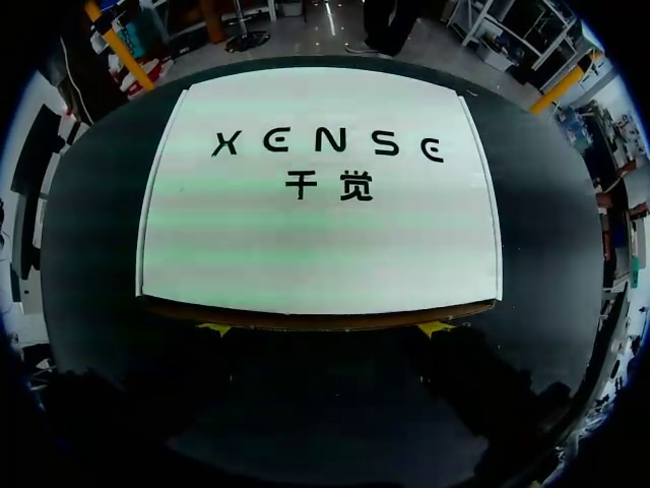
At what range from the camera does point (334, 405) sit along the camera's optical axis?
0.365 feet

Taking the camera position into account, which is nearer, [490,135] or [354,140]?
[354,140]

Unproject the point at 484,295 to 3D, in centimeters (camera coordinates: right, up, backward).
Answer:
(7.3, -2.6, -7.7)

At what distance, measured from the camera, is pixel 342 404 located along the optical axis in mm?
112

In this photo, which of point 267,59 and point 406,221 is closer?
point 406,221

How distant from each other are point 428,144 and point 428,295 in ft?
0.222

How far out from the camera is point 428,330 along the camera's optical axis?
3.07 inches

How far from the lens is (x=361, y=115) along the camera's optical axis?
3.34 inches

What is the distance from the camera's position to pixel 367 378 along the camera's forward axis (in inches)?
4.54

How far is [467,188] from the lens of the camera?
0.281 feet

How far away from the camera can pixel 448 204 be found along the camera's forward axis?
0.082 metres

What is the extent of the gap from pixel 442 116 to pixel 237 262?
123 millimetres

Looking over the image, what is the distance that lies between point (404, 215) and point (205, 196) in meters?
0.080

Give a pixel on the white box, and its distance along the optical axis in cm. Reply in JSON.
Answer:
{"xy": [321, 225], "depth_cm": 7.6}

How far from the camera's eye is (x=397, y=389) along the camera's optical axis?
0.115m

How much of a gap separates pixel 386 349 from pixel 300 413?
74mm

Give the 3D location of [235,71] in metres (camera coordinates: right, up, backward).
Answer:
(-0.089, 0.163, -0.147)
